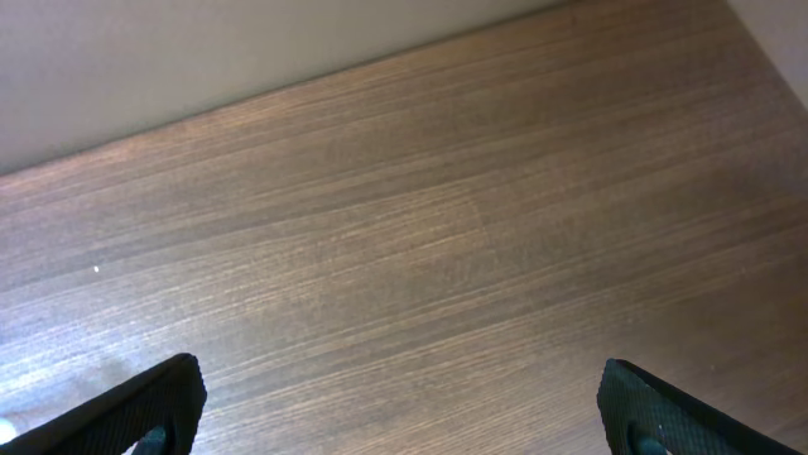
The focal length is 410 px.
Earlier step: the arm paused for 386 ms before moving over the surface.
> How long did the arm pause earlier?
The arm paused for 386 ms.
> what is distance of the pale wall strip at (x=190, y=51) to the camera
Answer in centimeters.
Roughly 30.4cm.
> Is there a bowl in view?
No, there's no bowl.
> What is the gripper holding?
The gripper isn't visibly holding anything; its two dark fingers are apart with nothing between them.
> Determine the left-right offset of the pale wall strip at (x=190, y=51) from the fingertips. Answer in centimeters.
15.9cm left.
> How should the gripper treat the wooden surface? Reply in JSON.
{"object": "wooden surface", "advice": "avoid pressing or dragging the fingertips across it, to prevent scratches"}
